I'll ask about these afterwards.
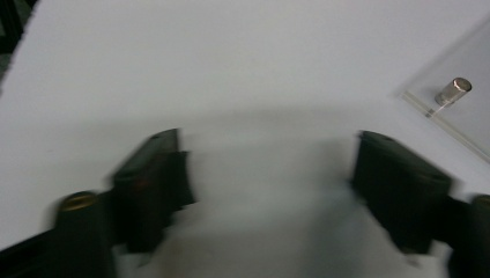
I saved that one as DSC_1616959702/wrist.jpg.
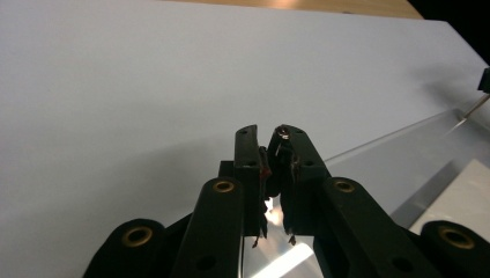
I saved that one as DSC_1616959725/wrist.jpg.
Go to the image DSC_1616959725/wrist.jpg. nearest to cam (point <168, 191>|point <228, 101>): Point <168, 191>
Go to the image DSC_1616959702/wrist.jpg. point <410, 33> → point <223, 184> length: 15.8 cm
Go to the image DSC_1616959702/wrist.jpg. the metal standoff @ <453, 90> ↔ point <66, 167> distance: 20.3 cm
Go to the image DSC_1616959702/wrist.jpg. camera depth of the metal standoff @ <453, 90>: 13.4 cm
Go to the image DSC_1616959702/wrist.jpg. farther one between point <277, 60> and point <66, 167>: Point <277, 60>
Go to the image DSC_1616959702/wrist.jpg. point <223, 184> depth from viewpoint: 11.9 cm
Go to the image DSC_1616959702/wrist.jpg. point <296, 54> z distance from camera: 15.3 cm
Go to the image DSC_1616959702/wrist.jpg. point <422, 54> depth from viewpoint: 15.7 cm
